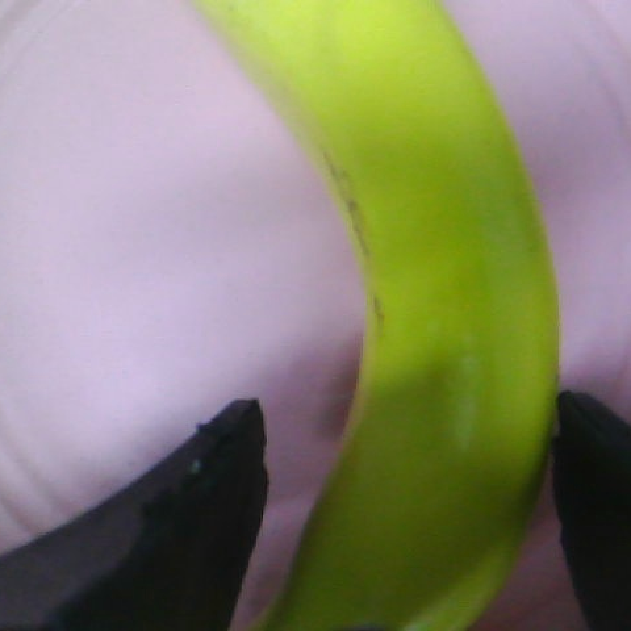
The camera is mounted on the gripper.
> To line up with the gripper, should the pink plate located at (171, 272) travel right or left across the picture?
right
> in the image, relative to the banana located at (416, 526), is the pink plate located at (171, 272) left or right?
left
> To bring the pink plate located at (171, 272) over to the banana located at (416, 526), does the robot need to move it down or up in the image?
down
